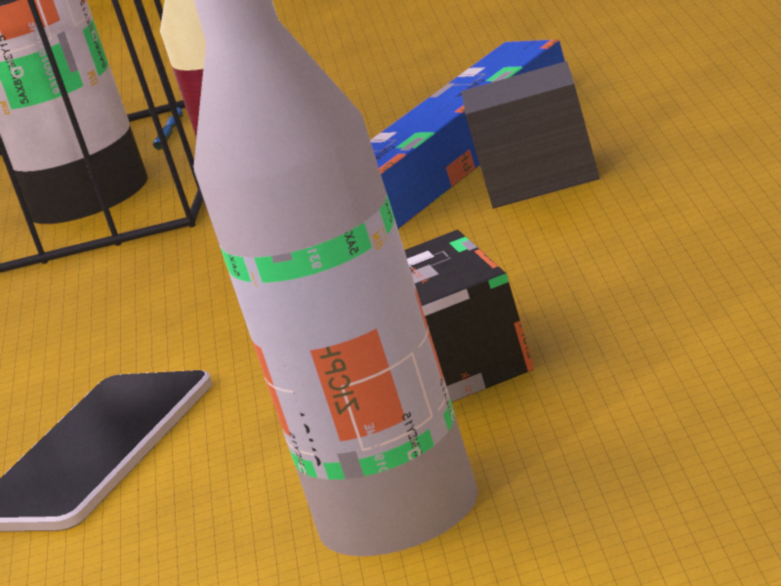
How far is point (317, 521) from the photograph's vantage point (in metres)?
1.057

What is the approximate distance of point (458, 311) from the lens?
1.146 m

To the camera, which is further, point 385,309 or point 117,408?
point 117,408

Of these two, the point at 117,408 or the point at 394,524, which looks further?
the point at 117,408

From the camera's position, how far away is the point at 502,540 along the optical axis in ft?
3.351

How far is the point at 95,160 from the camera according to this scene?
157.4cm

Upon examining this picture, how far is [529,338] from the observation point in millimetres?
1204

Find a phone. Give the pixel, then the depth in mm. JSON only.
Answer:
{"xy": [95, 448], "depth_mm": 1213}

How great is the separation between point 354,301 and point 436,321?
0.154 meters

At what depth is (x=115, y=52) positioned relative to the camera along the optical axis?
1953 millimetres

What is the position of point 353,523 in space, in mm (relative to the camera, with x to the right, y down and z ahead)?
(-16, 102, 1038)

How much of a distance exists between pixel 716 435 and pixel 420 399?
138 mm

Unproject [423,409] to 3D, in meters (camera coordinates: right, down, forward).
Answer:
(0.014, 0.051, 1.026)

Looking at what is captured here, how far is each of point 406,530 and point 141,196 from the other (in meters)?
0.606

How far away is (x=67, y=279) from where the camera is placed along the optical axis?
1482mm

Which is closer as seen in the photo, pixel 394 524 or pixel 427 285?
pixel 394 524

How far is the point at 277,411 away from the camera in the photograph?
104.0 cm

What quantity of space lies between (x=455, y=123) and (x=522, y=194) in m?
0.081
